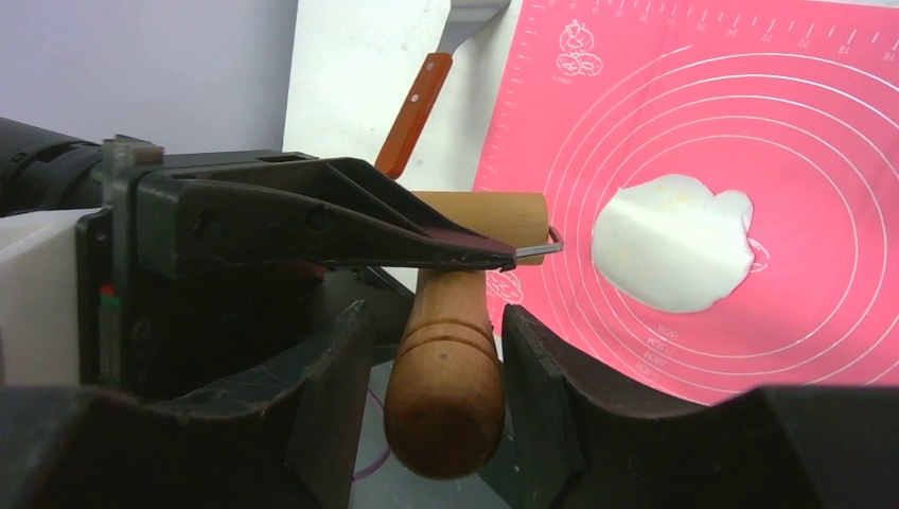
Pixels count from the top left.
the wooden rolling pin located at [444, 402] z-depth: 10.1 centimetres
grip width for the dough: 10.5 centimetres
range to the dough: 31.4 centimetres
the wooden rolling pin located at [444, 402]–the dough located at [672, 251] distance: 26.6 centimetres
